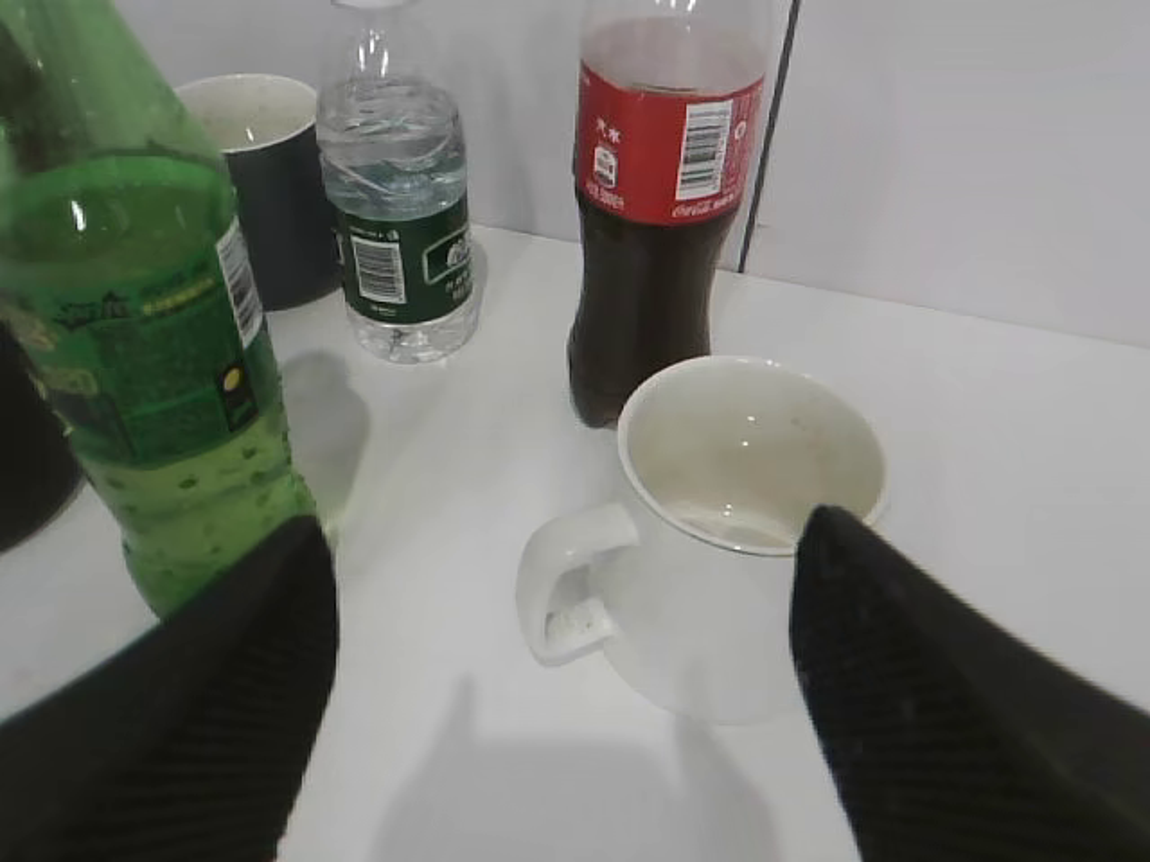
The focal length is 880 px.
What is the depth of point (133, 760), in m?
0.068
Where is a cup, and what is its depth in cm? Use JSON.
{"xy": [669, 579], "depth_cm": 23.3}
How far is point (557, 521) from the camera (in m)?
0.240
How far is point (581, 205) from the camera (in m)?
0.324
